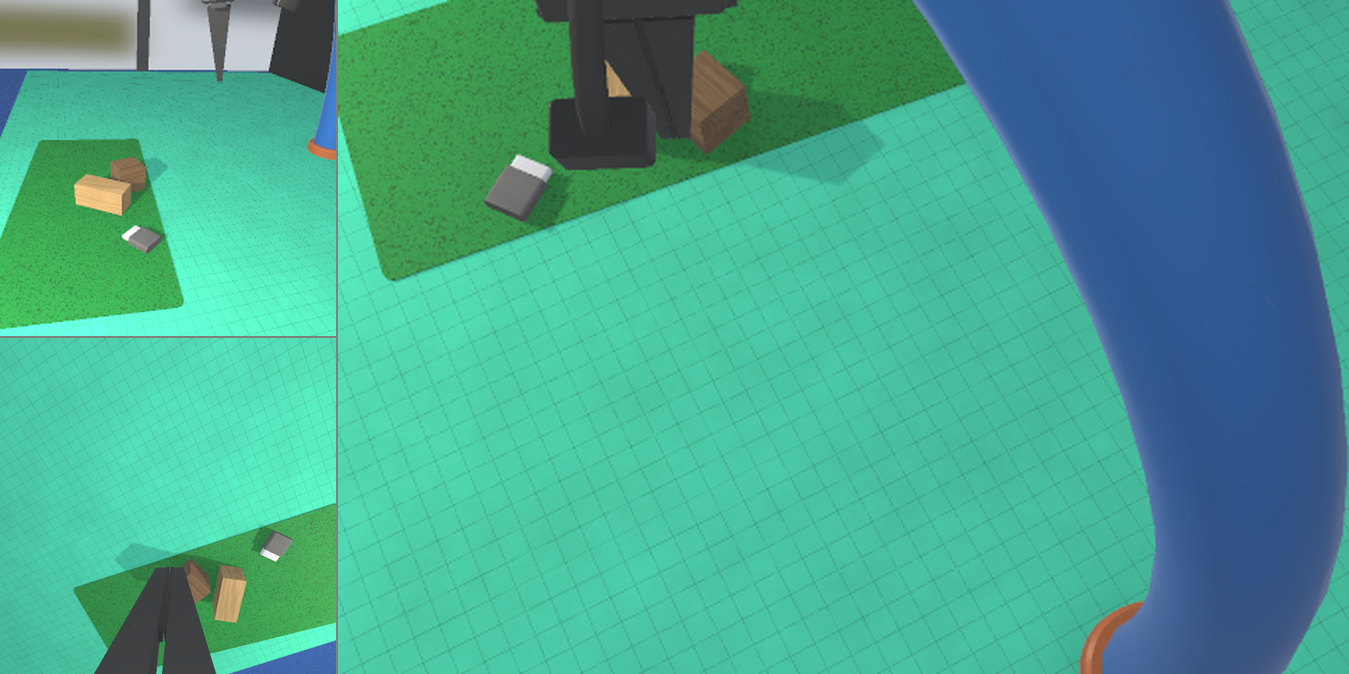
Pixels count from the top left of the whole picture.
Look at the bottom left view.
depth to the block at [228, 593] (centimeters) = 29.3
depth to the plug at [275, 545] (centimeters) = 28.9
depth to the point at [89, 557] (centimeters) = 35.6
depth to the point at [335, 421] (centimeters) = 24.6
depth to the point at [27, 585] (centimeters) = 39.0
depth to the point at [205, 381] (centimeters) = 25.9
